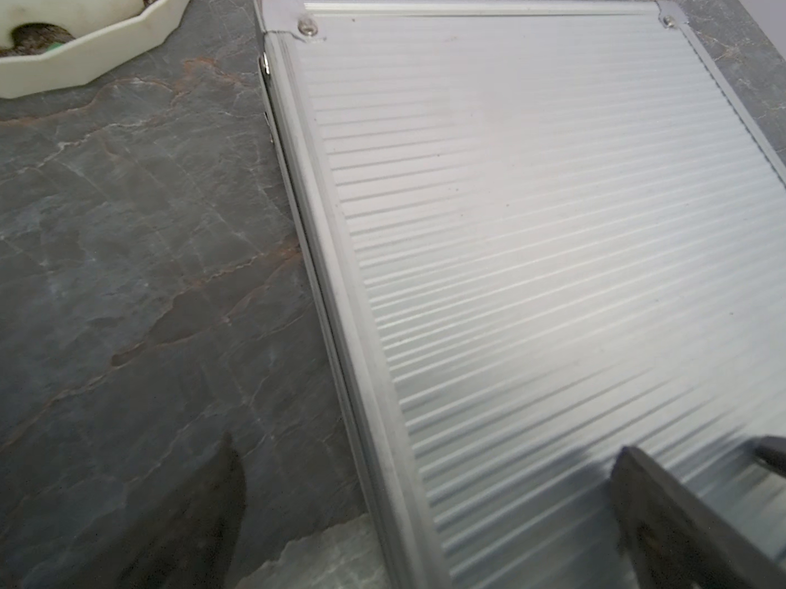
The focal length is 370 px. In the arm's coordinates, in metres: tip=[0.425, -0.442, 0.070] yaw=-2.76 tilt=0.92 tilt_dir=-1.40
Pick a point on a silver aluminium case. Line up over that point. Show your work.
Silver aluminium case: at (574, 220)
Spot straight below the gripper: (416, 471)
Error right in the image: about 0.050 m
Error up in the image: about 0.069 m
Image right, in the arm's axes = (cos(yaw), sin(yaw)) = (cos(-2.76), sin(-2.76)) = (-0.928, -0.372)
Image up, in the arm's axes = (-sin(yaw), cos(yaw)) = (0.372, -0.928)
Move = error right * image right + error up * image up = 0.050 * (-0.928, -0.372) + 0.069 * (0.372, -0.928) = (-0.021, -0.083) m
Target = tip + move = (0.425, -0.442) + (-0.021, -0.083) = (0.404, -0.525) m
Distance to move = sqrt((-0.021)^2 + (-0.083)^2) = 0.086 m
Lined up to begin with (within 0.02 m)? 0.086 >= 0.02, so no
